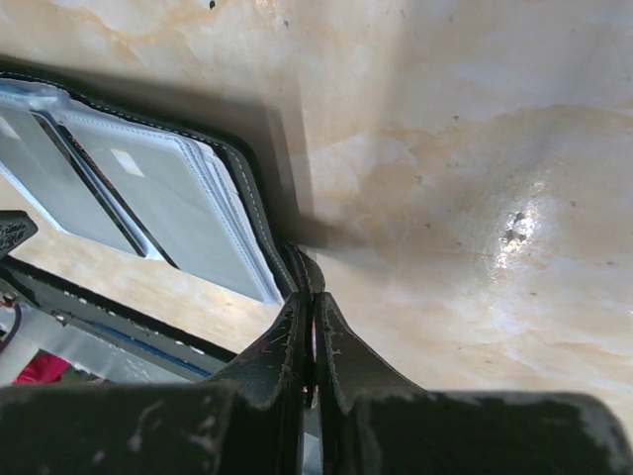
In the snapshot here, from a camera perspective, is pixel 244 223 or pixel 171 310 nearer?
pixel 244 223

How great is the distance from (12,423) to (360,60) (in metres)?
0.085

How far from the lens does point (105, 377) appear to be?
82.9 cm

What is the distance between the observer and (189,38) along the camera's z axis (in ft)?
0.344

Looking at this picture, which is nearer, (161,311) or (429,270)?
(429,270)

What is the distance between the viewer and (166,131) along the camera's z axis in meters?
0.118

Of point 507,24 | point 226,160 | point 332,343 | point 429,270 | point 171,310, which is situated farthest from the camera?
point 171,310

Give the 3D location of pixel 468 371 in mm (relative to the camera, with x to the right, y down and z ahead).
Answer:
(67, 59, 186)

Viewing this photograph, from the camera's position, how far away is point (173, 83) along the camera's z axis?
0.120 metres

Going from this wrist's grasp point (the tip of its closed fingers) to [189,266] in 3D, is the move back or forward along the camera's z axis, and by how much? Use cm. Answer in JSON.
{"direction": "forward", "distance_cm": 3.9}

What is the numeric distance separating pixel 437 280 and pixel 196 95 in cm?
9.4

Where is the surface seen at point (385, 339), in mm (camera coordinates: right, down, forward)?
(32, 47, 196)

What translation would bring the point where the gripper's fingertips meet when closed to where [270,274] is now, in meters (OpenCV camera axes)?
(-0.016, -0.008, 0.009)

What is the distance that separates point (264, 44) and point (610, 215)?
0.287 ft

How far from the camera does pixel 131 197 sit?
0.516 feet

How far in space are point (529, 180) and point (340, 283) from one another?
3.54 inches

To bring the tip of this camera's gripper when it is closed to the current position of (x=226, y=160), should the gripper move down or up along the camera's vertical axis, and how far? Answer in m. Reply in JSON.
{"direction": "up", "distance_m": 0.042}

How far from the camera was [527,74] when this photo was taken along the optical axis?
3.09 inches

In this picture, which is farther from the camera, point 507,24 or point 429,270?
point 429,270

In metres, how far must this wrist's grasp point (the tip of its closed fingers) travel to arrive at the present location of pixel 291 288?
0.015

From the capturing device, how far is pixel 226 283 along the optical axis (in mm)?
183

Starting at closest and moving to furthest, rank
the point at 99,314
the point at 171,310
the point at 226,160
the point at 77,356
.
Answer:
the point at 226,160 < the point at 171,310 < the point at 99,314 < the point at 77,356

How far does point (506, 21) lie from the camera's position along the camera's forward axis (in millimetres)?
73

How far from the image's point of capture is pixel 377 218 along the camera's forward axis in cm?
13.0

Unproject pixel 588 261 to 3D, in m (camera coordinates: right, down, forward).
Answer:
(0.070, 0.006, 0.108)

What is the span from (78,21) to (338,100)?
0.249 ft
